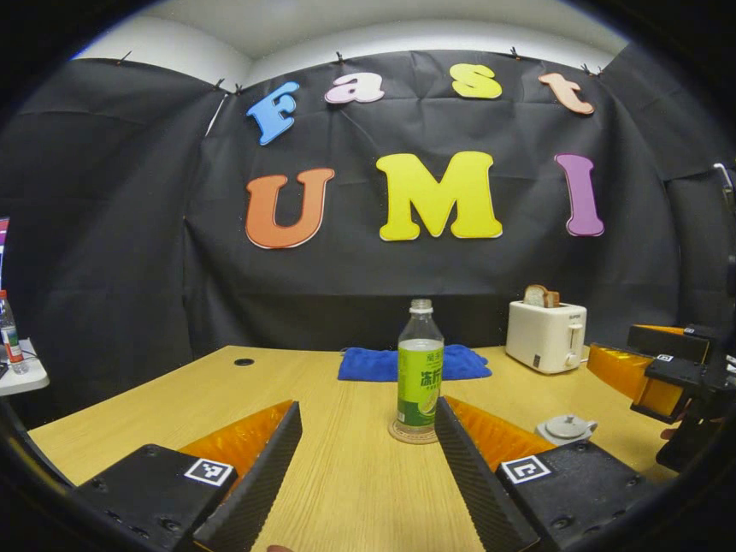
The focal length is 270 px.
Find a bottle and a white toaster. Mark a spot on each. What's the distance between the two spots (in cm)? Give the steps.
Bottle: at (420, 382), depth ≈ 30.5 cm
White toaster: at (545, 337), depth ≈ 45.4 cm
Offset in the image plane ≈ 29.9 cm
Depth offset = 45.4 - 30.5 = 14.9 cm
Total distance = √(offset in the image plane² + depth offset²) = √(29.9² + 14.9²) = 33.4 cm
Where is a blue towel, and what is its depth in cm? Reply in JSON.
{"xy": [379, 365], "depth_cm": 59.2}
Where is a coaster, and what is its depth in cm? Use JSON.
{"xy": [413, 433], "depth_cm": 31.2}
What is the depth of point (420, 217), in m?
0.696
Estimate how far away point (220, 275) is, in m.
0.766
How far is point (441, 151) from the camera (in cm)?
67.3
